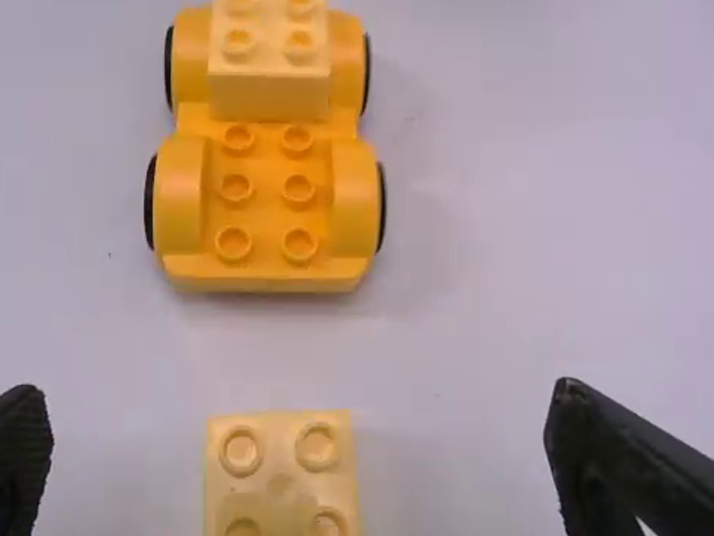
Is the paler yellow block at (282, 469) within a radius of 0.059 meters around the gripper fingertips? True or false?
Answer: true
